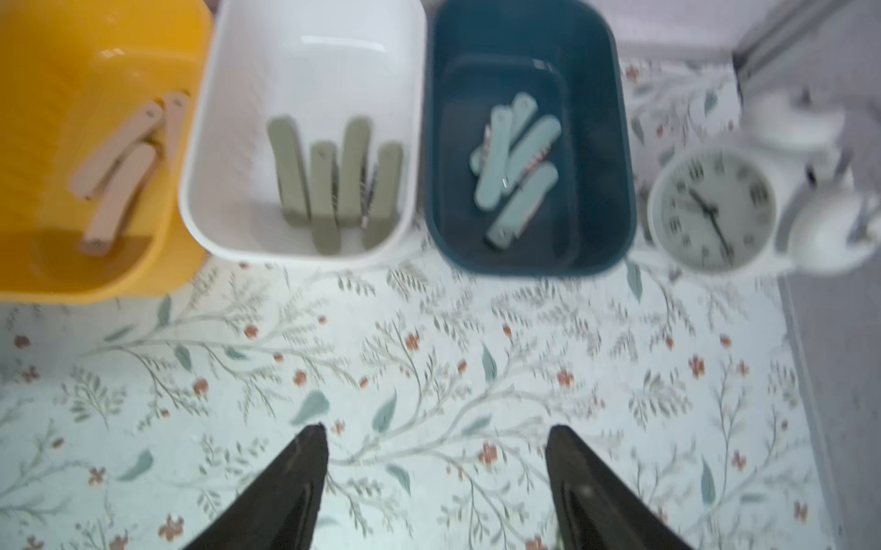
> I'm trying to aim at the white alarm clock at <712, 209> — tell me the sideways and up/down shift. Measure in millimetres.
Right 223 millimetres, then up 17 millimetres.
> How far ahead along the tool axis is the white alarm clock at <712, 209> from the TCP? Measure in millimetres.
184 millimetres.
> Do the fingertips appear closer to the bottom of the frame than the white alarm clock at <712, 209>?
Yes.
